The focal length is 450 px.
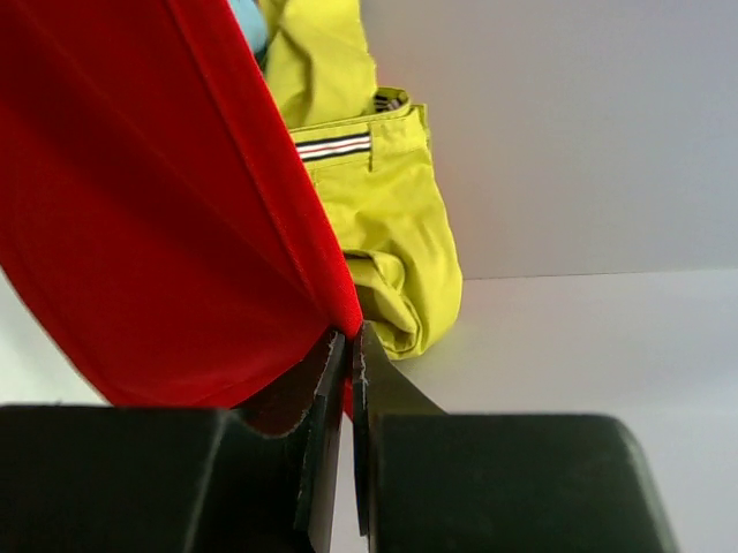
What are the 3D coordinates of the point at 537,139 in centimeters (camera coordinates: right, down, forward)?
(20.1, -17.0, 52.9)

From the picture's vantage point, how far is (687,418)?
0.36 meters

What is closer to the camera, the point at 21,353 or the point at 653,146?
the point at 21,353

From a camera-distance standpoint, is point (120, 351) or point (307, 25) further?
point (307, 25)

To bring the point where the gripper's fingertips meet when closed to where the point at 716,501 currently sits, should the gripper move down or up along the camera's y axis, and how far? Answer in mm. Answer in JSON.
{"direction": "down", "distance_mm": 134}

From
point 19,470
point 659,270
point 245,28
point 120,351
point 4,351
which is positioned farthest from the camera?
point 659,270

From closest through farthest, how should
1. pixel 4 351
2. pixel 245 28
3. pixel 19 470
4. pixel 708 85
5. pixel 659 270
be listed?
pixel 19 470, pixel 4 351, pixel 245 28, pixel 708 85, pixel 659 270

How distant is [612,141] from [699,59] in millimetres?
106

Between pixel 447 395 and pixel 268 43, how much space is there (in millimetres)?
378

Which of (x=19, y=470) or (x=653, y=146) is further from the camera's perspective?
(x=653, y=146)

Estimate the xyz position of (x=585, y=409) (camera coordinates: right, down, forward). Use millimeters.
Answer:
(191, 112, 392)

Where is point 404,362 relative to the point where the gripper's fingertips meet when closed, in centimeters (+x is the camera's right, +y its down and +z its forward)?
(4.5, 7.0, 34.0)

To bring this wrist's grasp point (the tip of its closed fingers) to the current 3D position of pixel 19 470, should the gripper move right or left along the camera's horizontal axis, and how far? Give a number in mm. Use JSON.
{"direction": "left", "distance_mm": 18}

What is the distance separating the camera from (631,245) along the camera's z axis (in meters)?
0.56

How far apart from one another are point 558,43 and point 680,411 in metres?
0.39

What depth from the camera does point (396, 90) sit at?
50.9 cm

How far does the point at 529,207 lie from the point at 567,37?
0.19 meters

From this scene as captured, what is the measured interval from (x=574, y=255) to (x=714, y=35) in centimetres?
26.5

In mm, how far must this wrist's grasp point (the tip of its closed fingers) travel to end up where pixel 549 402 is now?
323

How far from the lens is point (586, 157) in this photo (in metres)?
0.53

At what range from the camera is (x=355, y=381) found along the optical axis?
0.10 m

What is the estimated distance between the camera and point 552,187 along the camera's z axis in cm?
54.9

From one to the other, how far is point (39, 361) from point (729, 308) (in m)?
0.66

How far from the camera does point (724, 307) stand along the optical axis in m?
0.48

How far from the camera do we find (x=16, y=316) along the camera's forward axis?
0.32 metres

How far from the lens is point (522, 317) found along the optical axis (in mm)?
527

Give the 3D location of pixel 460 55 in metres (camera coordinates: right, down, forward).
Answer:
(0.106, -0.260, 0.509)
